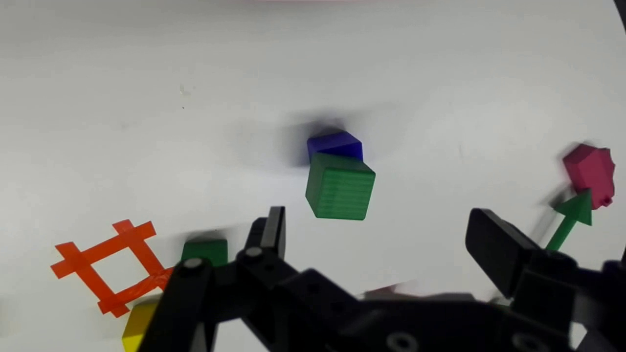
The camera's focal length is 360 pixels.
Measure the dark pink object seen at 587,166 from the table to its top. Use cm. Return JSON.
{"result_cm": 2.4}
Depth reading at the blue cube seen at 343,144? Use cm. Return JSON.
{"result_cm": 35.7}
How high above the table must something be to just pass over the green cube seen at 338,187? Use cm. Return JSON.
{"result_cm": 10.0}
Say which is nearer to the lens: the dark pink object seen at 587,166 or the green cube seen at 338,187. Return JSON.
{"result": "green cube"}
